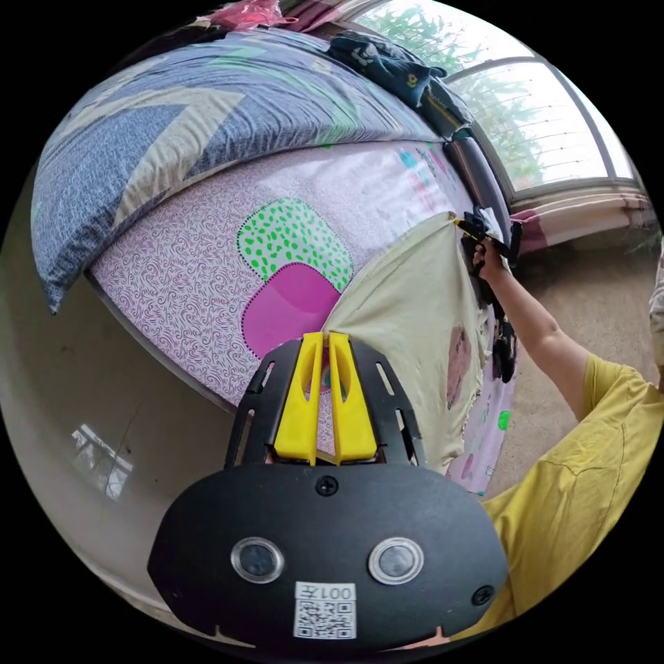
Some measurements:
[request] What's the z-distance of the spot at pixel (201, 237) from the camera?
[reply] ~15.0 centimetres
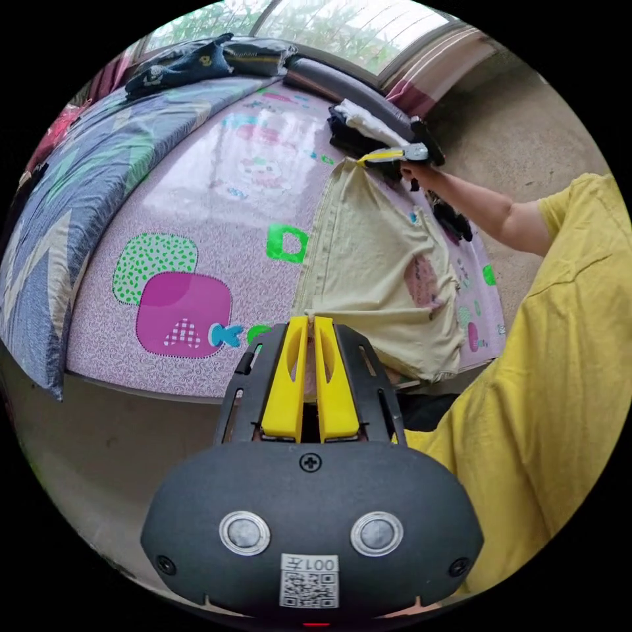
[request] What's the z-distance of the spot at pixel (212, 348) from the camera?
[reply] ~23.0 centimetres
